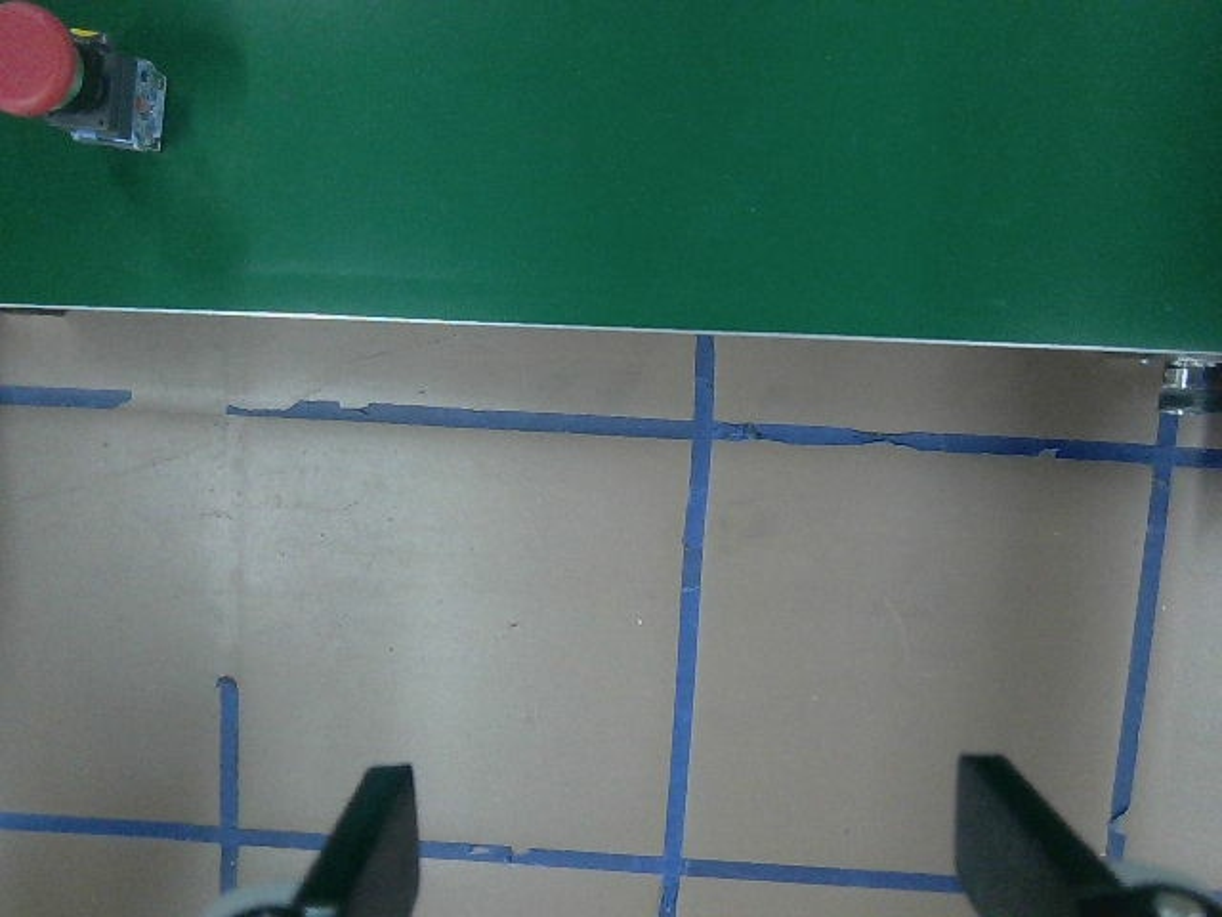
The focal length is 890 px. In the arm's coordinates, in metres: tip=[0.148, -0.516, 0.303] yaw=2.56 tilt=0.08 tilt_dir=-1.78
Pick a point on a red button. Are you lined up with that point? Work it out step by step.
Red button: pixel (41, 62)
Where the gripper would land: (657, 546)
Offset right in the image ≈ -0.215 m
Offset up in the image ≈ 0.196 m
Image right, in the arm's axes = (cos(yaw), sin(yaw)) = (cos(2.56), sin(2.56)) = (-0.836, 0.549)
Image up, in the arm's axes = (-sin(yaw), cos(yaw)) = (-0.549, -0.836)
Move = offset right × image right + offset up × image up = -0.215 × (-0.836, 0.549) + 0.196 × (-0.549, -0.836) = (0.072, -0.282) m
Goal = tip + move = (0.148, -0.516) + (0.072, -0.282) = (0.220, -0.798) m
Distance to move = √(0.072² + (-0.282)²) = 0.291 m
Lined up (within 0.02 m)? 0.291 ≥ 0.02, so no
